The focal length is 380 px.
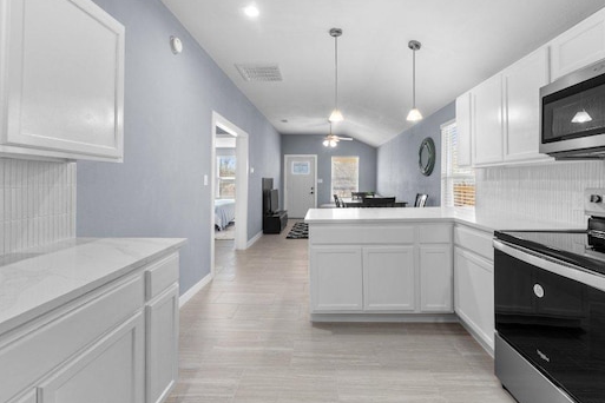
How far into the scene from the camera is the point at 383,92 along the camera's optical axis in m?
5.58

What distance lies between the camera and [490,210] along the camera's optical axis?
3.47 metres

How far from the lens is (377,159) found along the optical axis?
36.8 ft

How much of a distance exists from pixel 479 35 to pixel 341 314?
2.65m

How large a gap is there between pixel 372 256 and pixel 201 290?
1.98m

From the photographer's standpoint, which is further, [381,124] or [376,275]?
[381,124]

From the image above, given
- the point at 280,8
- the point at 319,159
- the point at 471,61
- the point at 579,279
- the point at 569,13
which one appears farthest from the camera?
the point at 319,159

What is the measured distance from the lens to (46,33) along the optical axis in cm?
135

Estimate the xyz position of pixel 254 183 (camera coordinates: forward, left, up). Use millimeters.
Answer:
(7430, 940, 367)

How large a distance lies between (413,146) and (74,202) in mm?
6303

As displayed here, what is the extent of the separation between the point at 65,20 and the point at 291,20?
2.28m

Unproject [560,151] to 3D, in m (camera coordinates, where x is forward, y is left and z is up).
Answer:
(1.96, -1.37, 0.27)

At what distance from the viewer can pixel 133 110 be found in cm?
269

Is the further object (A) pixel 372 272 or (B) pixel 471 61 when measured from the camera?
(B) pixel 471 61

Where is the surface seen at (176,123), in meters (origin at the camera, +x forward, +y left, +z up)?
(3.46, 1.15, 0.72)

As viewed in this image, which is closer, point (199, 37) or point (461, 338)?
point (461, 338)

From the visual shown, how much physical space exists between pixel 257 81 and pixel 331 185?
6.39 metres

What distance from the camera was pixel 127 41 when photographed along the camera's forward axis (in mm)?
2577

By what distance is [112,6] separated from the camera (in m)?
2.39

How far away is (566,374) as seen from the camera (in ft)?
5.10

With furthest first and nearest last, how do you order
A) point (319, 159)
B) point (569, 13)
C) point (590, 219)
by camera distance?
point (319, 159)
point (569, 13)
point (590, 219)

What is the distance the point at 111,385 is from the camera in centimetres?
134

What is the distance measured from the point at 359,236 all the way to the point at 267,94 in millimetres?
3981
